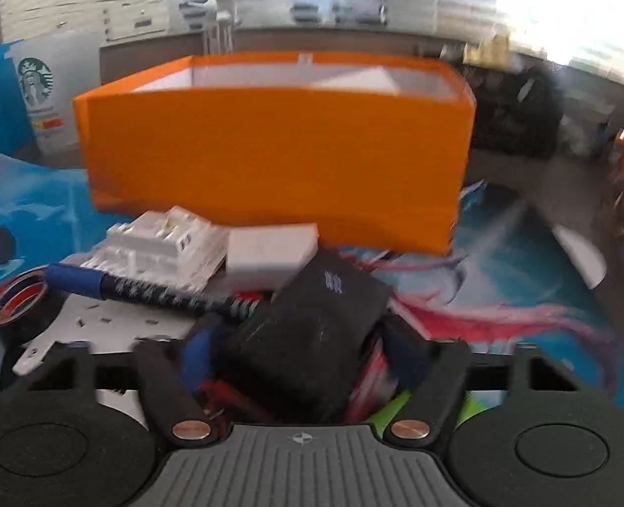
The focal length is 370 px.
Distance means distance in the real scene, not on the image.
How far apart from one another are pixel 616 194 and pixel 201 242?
35.9cm

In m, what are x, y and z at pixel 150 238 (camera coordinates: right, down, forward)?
(-0.091, -0.008, 0.195)

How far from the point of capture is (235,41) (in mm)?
444

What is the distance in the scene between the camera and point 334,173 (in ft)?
0.69

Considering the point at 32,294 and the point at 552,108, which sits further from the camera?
the point at 552,108

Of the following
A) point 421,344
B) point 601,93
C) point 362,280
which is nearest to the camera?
point 421,344

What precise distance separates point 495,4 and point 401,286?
452mm

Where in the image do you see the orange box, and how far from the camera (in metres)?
(274, 161), 0.214 metres

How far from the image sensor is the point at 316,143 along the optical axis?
203mm

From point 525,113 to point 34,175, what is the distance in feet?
2.00

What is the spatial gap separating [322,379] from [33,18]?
35.05 inches

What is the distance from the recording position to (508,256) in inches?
9.25

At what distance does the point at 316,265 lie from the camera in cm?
14.2

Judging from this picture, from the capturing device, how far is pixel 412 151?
19.6 cm

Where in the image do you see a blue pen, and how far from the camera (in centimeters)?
[79, 278], 16.8 centimeters

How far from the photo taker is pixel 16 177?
13.68 inches

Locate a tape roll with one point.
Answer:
(18, 303)

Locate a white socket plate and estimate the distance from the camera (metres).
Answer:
(164, 247), 0.195 metres

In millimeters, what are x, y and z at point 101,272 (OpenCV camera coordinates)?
(-108, 11, 170)

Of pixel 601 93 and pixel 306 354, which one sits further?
pixel 601 93

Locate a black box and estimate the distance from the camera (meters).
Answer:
[313,325], 0.119 meters

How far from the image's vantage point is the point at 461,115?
0.18 meters

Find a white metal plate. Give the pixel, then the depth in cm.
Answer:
(89, 325), 17.0 cm
